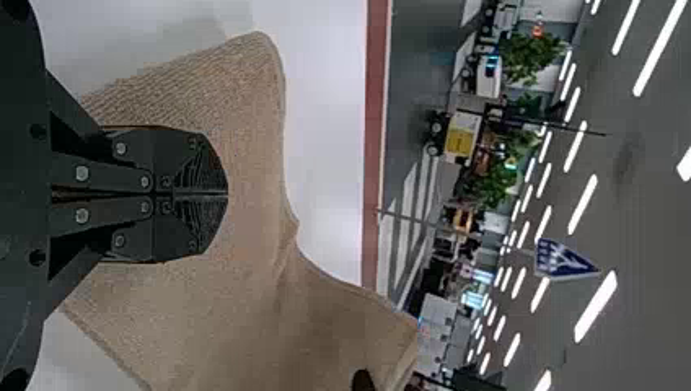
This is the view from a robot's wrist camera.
Question: Depth estimate for the spot at pixel column 295, row 246, please. Measure in centimetres. Round it. Number only.
Answer: 39

Question: What is the Euclidean distance between the spot at pixel column 242, row 65 and the spot at pixel column 462, row 274 (centimetres)? Round it. Number only.
Answer: 830

Question: What is the distance between the camera and the spot at pixel column 96, row 251 (centimetres)? Round it. Number only.
Answer: 15

